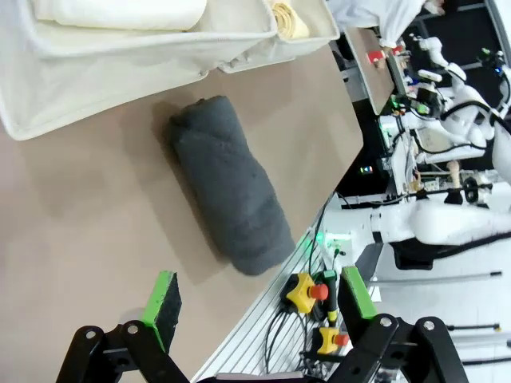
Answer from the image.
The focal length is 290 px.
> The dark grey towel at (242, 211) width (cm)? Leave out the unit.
8.4
